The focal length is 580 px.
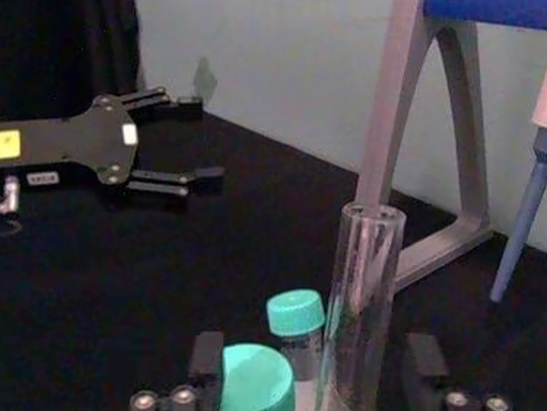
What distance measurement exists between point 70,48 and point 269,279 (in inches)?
26.99

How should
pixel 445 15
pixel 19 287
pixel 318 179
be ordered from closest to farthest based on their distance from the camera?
1. pixel 445 15
2. pixel 19 287
3. pixel 318 179

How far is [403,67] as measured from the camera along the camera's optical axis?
0.357 m

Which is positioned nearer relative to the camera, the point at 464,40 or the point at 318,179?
the point at 464,40

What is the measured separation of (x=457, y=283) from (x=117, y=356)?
252mm

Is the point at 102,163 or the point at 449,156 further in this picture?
the point at 449,156

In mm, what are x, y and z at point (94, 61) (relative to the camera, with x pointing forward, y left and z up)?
(938, 294, 237)

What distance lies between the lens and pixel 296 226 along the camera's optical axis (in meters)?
0.526

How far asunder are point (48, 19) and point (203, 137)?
38.4 cm

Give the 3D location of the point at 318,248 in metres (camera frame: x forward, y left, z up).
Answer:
(0.493, -0.039, -0.036)

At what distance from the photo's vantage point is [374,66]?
1.857 feet

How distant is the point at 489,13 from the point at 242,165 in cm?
38.7

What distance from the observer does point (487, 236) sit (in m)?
0.490

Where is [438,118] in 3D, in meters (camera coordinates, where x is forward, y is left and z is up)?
(0.526, -0.153, 0.081)

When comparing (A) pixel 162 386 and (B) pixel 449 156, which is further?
(B) pixel 449 156

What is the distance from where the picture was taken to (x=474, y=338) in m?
0.384

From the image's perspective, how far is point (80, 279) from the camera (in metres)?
0.462

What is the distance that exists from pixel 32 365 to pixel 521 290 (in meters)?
0.344

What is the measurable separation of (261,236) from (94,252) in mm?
144

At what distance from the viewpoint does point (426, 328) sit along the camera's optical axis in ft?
1.297

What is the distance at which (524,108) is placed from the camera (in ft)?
1.479

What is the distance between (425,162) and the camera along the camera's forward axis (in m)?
0.554

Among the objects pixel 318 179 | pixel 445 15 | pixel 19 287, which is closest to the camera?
pixel 445 15
